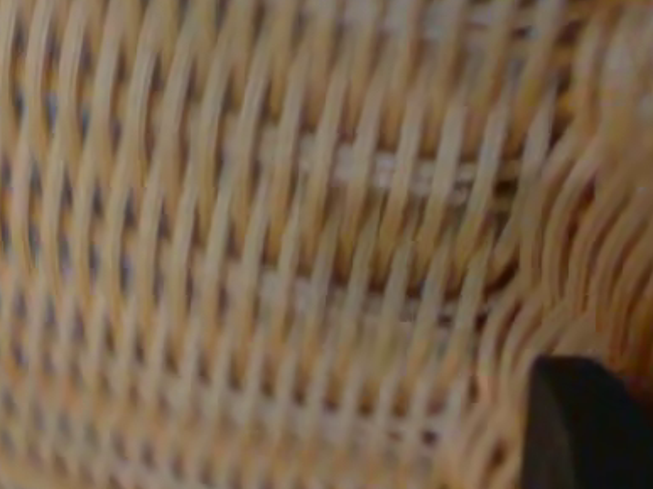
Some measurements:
[INFO] the spot at (599,29) depth (from camera): 4.9 inches
[INFO] the spot at (554,213) distance from viewpoint: 5.3 inches
[INFO] the spot at (540,61) camera depth: 5.0 inches
